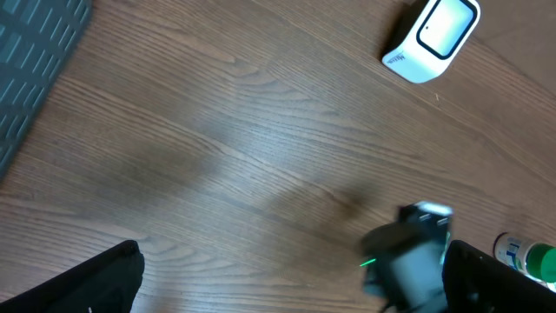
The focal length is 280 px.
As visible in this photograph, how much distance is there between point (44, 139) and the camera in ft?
1.169

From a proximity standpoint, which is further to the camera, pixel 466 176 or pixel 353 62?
pixel 466 176

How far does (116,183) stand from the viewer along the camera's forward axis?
1.254 feet

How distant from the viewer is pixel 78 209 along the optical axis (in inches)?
14.62

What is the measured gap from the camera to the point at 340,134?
0.469 metres

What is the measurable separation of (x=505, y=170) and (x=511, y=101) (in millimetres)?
142

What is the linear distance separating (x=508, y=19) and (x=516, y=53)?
0.069 m

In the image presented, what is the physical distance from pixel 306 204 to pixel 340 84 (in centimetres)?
20.4

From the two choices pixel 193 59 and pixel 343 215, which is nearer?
pixel 193 59

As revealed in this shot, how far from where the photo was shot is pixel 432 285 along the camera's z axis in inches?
9.10

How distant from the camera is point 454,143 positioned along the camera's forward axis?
535 millimetres

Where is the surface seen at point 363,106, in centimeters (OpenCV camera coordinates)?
(14.3, -8.6, 47.8)

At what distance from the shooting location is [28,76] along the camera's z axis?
0.273 m

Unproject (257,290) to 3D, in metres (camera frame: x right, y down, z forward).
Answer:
(-0.034, 0.211, 0.445)

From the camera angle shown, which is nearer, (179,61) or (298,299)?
(179,61)

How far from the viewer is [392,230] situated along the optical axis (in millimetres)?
274

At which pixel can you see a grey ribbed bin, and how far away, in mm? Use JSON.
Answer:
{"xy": [35, 60], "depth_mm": 271}

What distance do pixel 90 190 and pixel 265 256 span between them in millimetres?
266
